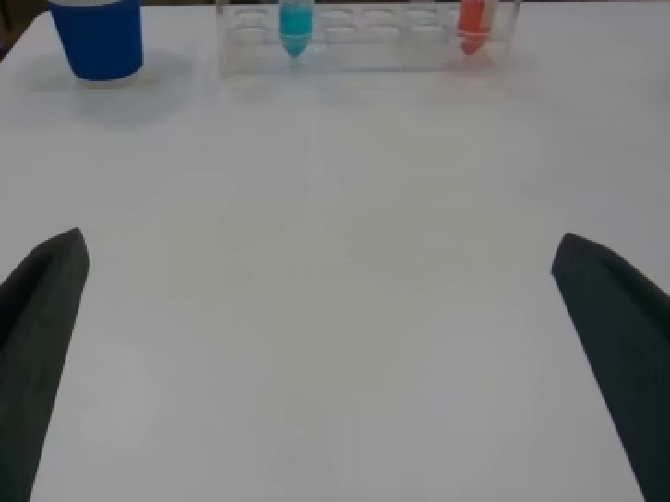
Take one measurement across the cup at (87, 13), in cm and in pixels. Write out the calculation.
Real size ≈ 6.3 cm
Endpoints: (52, 15), (139, 11)
Size in the image = sqrt((139 - 52)^2 + (15 - 11)^2) = 87 px
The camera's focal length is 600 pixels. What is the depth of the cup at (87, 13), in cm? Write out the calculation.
Depth = focal length * real size / size in the image = 600 * 6.3 / 87 = 43.4 cm
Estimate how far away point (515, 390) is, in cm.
26.7
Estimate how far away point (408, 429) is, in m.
0.253
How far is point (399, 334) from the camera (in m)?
0.291
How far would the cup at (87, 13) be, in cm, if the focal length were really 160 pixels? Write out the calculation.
Depth = focal length * real size / size in the image = 160 * 6.3 / 87 = 11.6 cm
